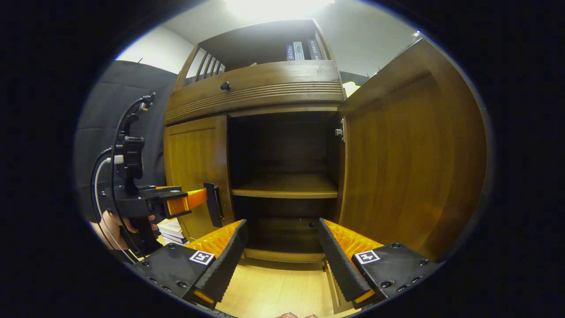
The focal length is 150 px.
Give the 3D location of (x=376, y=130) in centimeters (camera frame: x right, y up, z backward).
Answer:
(12.0, 4.6, -15.0)

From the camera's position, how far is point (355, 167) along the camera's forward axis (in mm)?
225

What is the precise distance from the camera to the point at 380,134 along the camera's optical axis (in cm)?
14.1

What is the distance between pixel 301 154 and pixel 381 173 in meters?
0.561

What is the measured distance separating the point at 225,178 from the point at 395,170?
344 millimetres

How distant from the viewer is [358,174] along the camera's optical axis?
0.215m

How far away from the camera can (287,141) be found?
70.2 cm

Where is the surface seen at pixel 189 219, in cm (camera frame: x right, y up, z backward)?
(-32.1, -22.2, -36.5)

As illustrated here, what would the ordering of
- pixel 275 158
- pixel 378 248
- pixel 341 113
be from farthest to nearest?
pixel 275 158 → pixel 341 113 → pixel 378 248

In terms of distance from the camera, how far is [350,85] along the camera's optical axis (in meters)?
1.000

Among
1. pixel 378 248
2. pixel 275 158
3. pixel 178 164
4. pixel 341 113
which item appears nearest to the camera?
pixel 378 248

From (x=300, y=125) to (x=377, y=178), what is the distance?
1.908 ft

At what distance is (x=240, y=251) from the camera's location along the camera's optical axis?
0.106 meters

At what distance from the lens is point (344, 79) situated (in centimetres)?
101.7

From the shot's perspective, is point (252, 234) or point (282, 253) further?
point (252, 234)

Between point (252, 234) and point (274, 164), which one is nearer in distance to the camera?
point (252, 234)

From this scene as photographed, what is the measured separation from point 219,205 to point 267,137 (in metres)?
0.475

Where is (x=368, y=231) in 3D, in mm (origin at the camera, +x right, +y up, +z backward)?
(124, -114, -154)

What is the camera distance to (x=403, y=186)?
9.9 cm

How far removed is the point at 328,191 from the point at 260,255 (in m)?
0.364

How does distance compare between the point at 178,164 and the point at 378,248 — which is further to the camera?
the point at 178,164

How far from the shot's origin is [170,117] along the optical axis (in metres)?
0.326

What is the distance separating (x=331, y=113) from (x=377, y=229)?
1.009 ft
